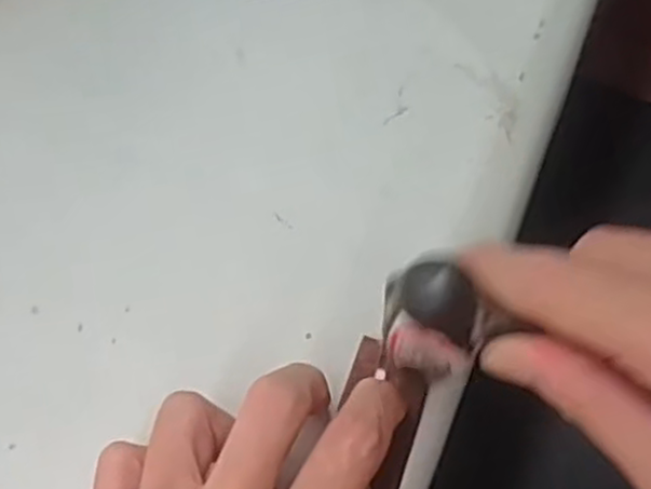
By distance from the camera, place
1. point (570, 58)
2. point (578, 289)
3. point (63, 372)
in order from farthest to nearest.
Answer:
point (570, 58)
point (63, 372)
point (578, 289)

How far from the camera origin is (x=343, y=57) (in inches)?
13.38

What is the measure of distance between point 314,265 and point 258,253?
2.2cm

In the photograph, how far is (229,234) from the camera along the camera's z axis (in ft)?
1.029

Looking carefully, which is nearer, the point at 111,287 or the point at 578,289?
the point at 578,289

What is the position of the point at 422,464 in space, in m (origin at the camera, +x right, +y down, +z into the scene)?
(0.034, 0.077, 0.283)

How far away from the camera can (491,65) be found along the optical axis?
1.111 feet

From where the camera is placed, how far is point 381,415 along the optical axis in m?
0.250

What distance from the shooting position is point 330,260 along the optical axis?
307mm

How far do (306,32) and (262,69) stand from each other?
0.025 m

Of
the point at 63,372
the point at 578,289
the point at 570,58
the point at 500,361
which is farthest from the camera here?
the point at 570,58

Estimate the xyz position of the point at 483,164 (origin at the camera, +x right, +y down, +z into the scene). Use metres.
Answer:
(0.062, -0.031, 0.321)

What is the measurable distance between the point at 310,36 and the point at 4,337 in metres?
0.170

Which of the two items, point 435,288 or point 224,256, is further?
point 224,256

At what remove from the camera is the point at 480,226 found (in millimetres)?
312

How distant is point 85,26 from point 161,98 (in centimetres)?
4.8

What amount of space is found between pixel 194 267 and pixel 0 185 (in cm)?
8.4

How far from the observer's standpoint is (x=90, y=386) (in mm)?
288

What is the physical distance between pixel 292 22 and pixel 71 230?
126 millimetres

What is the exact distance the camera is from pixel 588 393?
0.221 m

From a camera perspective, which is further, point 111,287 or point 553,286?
point 111,287

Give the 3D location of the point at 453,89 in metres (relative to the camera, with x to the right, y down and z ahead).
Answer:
(0.052, -0.063, 0.336)

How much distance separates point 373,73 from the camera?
0.338 m
